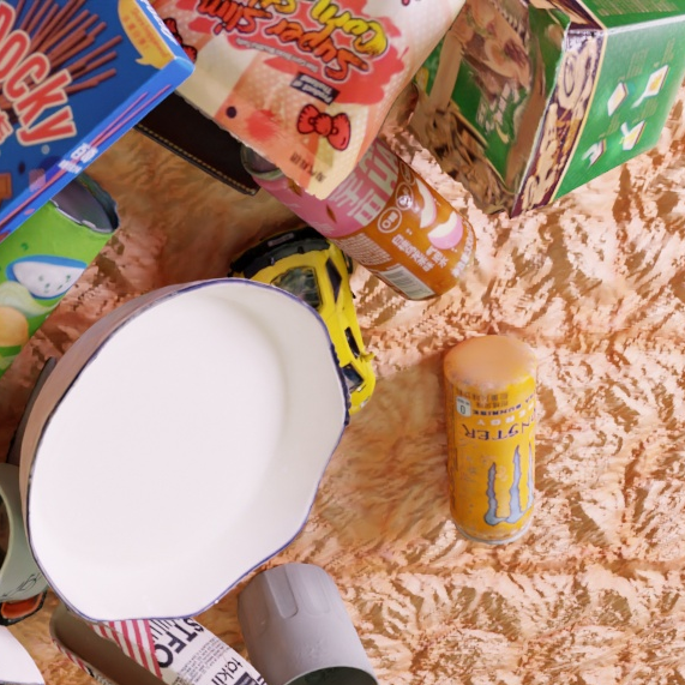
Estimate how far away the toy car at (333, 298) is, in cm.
66.8
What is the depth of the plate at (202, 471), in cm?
60.8
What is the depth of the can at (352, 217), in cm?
59.6
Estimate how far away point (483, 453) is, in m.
0.712
